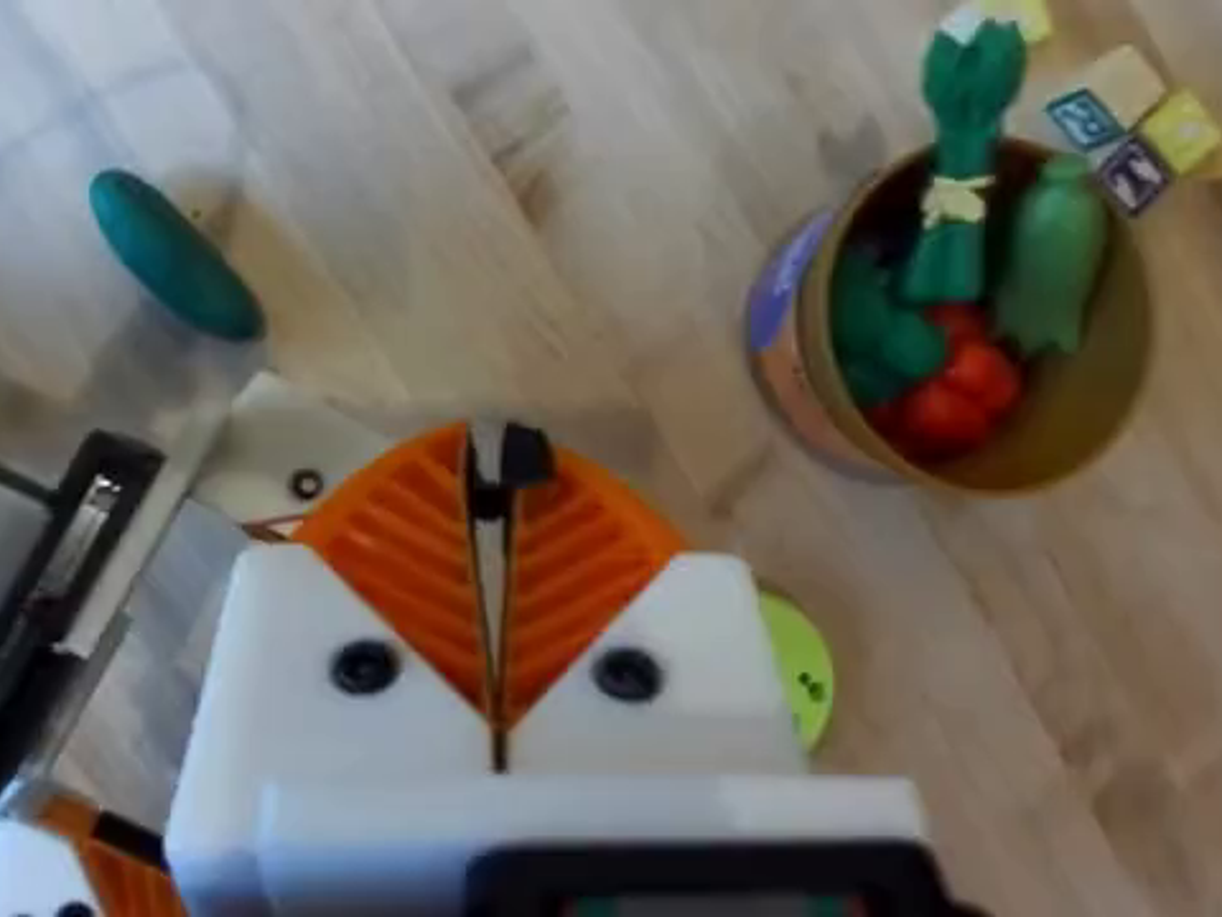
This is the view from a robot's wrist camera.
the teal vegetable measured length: 94 mm
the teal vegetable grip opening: 35 mm
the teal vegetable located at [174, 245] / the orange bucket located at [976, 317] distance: 349 mm
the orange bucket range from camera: 405 mm
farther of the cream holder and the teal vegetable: the teal vegetable
